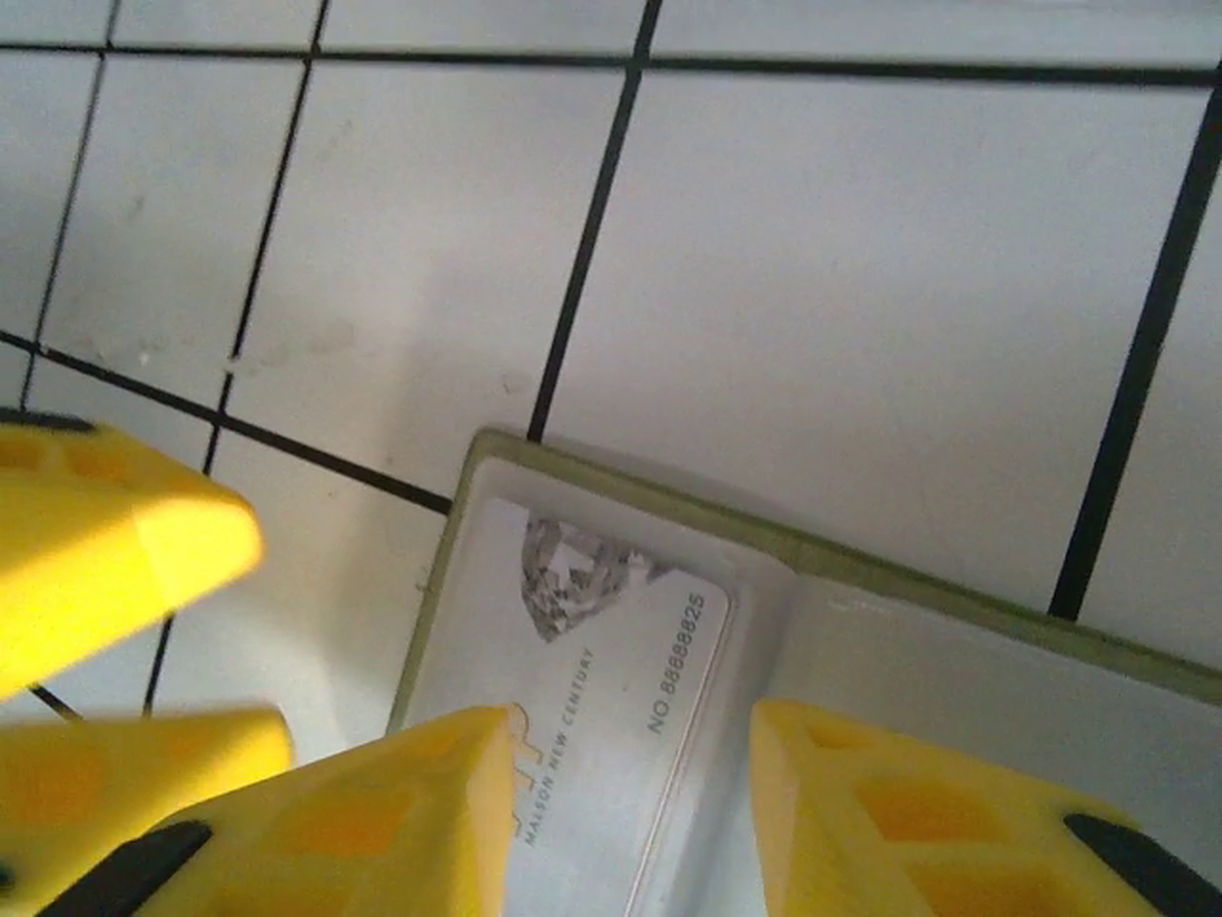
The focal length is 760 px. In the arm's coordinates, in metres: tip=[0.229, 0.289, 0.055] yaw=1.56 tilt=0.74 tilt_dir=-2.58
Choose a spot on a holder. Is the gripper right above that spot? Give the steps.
Holder: at (631, 478)
Going straight down, the gripper lands at: (726, 699)
Error right in the picture ≈ -0.020 m
Error up in the picture ≈ 0.040 m
Picture right, in the arm's axes = (cos(yaw), sin(yaw)) = (cos(1.56), sin(1.56)) = (0.011, 1.000)
Picture up, in the arm's axes = (-sin(yaw), cos(yaw)) = (-1.000, 0.011)
Move = error right × picture right + error up × picture up = -0.020 × (0.011, 1.000) + 0.040 × (-1.000, 0.011) = (-0.040, -0.020) m
Goal = tip + move = (0.229, 0.289) + (-0.040, -0.020) = (0.189, 0.269) m
Distance to move = √((-0.040)² + (-0.020)²) = 0.045 m
Lined up (within 0.02 m)? 0.045 ≥ 0.02, so no
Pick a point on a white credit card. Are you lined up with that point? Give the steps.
White credit card: at (611, 631)
Going straight down, the gripper lands at: (726, 699)
Error right in the picture ≈ -0.021 m
Error up in the picture ≈ 0.011 m
Picture right, in the arm's axes = (cos(yaw), sin(yaw)) = (cos(1.56), sin(1.56)) = (0.011, 1.000)
Picture up, in the arm's axes = (-sin(yaw), cos(yaw)) = (-1.000, 0.011)
Move = error right × picture right + error up × picture up = -0.021 × (0.011, 1.000) + 0.011 × (-1.000, 0.011) = (-0.011, -0.021) m
Goal = tip + move = (0.229, 0.289) + (-0.011, -0.021) = (0.218, 0.268) m
Distance to move = √((-0.011)² + (-0.021)²) = 0.024 m
Lined up (within 0.02 m)? 0.024 ≥ 0.02, so no
